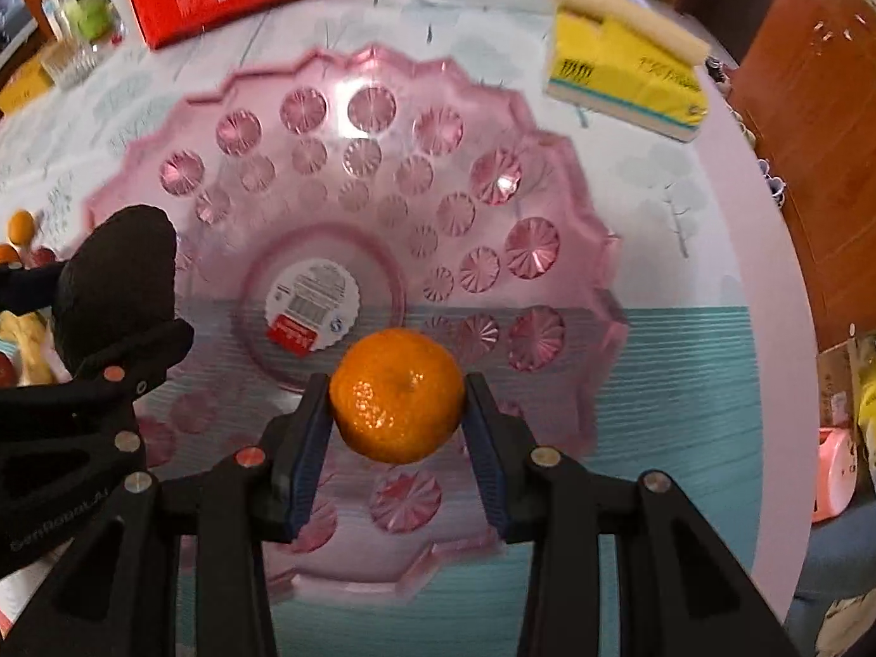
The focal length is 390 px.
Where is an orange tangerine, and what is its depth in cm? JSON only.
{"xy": [398, 394], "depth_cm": 9.9}
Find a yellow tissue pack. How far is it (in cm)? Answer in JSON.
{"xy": [623, 80], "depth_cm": 22.4}
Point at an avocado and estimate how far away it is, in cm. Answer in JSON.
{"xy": [116, 277], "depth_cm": 11.9}
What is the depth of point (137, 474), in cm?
6.4
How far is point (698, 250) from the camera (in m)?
0.210
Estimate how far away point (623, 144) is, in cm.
24.8
